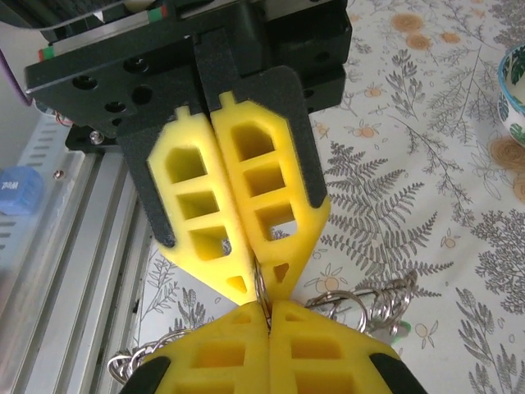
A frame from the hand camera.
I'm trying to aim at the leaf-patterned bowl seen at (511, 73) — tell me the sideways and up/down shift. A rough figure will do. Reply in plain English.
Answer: It needs 22 cm right and 5 cm up.
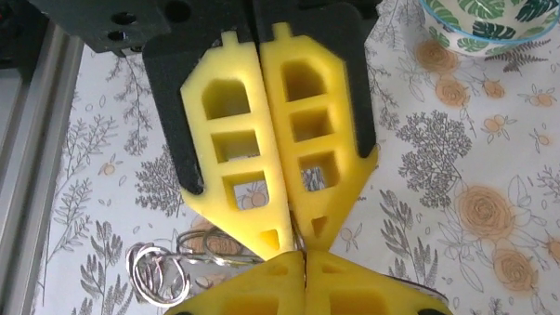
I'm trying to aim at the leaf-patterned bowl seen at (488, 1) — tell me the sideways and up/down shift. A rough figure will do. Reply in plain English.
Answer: It needs 18 cm right and 4 cm up.
